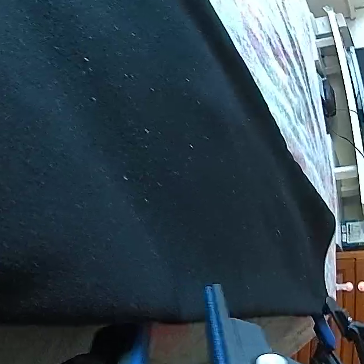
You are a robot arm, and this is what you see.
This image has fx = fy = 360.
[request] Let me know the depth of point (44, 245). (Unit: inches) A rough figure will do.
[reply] 3 in
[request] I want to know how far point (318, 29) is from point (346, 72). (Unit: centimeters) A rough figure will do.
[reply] 44 cm
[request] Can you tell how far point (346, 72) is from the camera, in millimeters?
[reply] 1748 mm
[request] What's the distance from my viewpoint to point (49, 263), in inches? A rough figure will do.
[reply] 3 in
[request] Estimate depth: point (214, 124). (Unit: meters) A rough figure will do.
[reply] 0.16 m
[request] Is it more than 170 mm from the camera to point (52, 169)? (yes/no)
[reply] No
